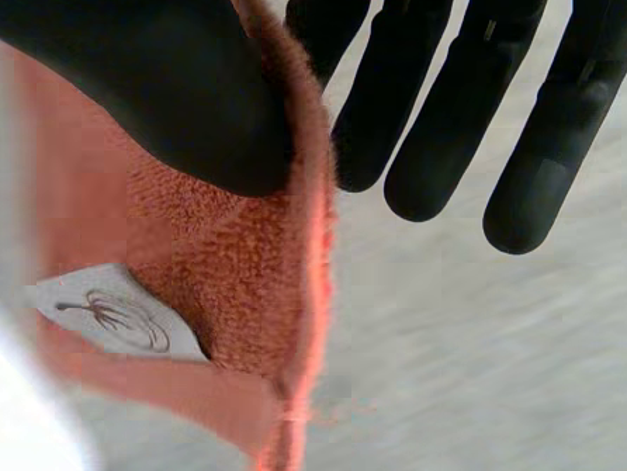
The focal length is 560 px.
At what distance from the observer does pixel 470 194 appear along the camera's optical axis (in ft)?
2.002

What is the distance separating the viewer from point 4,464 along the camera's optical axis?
1.570 feet

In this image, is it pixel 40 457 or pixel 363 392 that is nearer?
pixel 40 457

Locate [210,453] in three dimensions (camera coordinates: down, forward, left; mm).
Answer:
(249, 640, 117)

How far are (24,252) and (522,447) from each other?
2.008 feet

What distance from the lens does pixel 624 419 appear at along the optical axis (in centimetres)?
67.0

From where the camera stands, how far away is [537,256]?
627 mm

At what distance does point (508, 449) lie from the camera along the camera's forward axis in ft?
2.184

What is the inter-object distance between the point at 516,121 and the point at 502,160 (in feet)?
0.151

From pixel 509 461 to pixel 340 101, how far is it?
0.479 meters

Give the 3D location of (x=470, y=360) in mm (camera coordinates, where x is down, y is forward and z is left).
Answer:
(147, 643, -185)

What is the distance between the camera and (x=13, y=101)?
1.843 ft

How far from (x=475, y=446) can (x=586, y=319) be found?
0.669ft

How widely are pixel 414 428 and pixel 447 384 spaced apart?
66 mm

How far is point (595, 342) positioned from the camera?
0.650 metres

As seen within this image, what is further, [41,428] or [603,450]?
[603,450]

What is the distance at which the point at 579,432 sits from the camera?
66.9 cm

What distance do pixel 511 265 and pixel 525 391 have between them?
0.524 ft

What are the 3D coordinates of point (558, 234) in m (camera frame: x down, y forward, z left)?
(-0.002, 0.625, -0.285)

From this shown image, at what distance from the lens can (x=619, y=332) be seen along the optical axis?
650 millimetres
